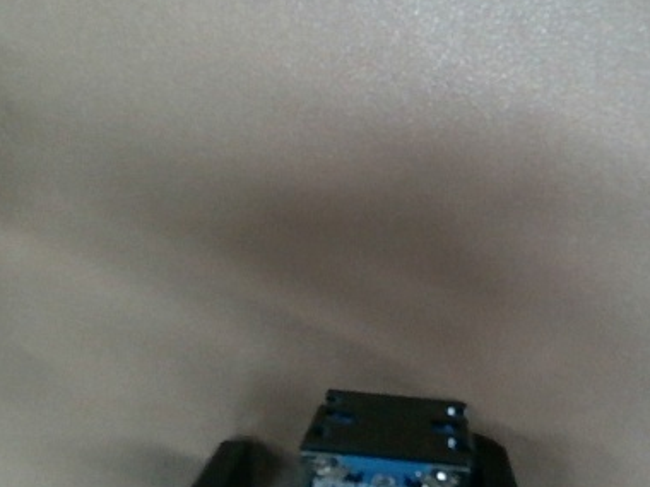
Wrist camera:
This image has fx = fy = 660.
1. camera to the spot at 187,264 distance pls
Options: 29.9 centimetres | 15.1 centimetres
15.1 centimetres
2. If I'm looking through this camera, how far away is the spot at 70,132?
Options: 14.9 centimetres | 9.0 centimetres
14.9 centimetres
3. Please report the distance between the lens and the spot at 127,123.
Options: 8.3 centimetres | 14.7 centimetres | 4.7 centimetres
14.7 centimetres
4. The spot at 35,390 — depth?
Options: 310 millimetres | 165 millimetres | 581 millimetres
165 millimetres
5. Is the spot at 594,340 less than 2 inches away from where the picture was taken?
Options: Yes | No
No
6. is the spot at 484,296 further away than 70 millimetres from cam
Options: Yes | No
Yes
